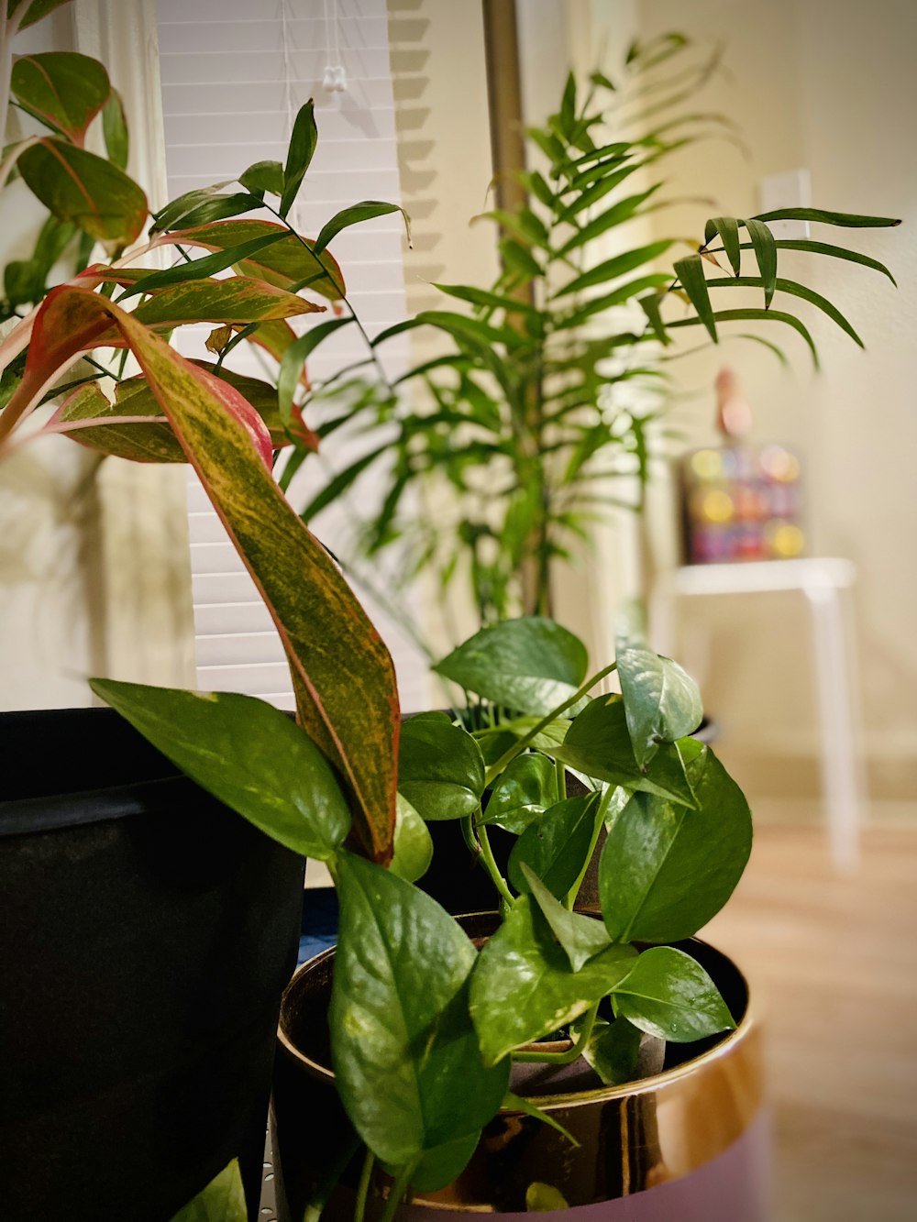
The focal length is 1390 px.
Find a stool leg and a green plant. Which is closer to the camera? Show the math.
Stool leg: pixel (835, 727), depth ≈ 194.8 cm
Green plant: pixel (543, 945), depth ≈ 43.1 cm
Comparison: 43.1 < 194.8
Closer: green plant
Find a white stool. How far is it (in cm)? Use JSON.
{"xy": [825, 666], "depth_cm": 200.0}
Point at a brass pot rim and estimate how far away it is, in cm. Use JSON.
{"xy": [575, 1096], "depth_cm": 42.3}
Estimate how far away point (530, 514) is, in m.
0.963
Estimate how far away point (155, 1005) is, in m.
0.431
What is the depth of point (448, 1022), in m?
0.422
